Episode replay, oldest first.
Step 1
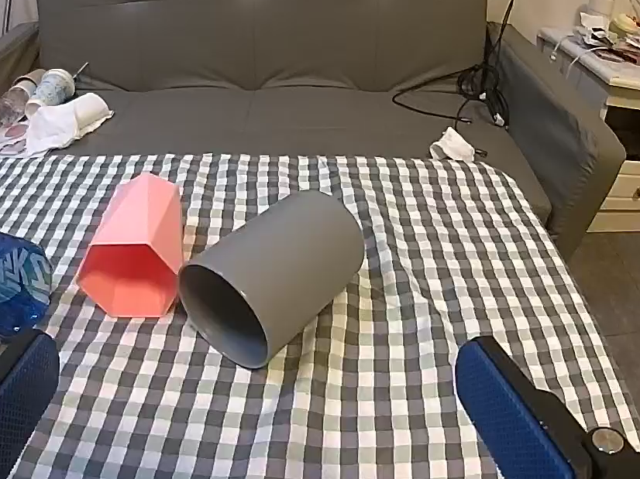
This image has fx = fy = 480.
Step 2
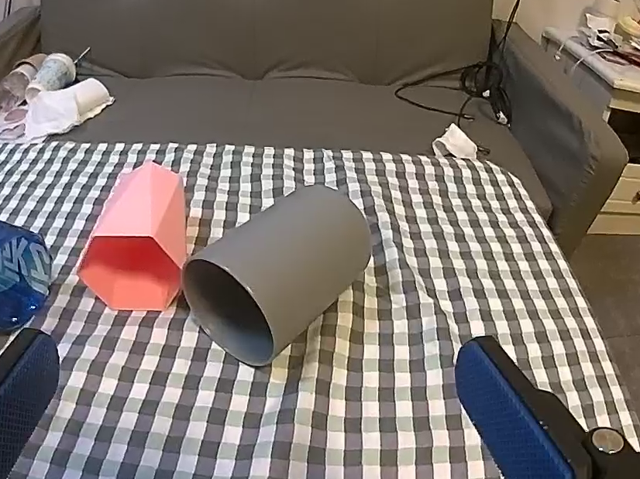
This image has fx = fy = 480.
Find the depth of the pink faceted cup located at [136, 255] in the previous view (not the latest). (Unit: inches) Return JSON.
{"estimate_in": 11.7}

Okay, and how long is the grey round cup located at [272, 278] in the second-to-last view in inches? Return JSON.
{"estimate_in": 4.7}

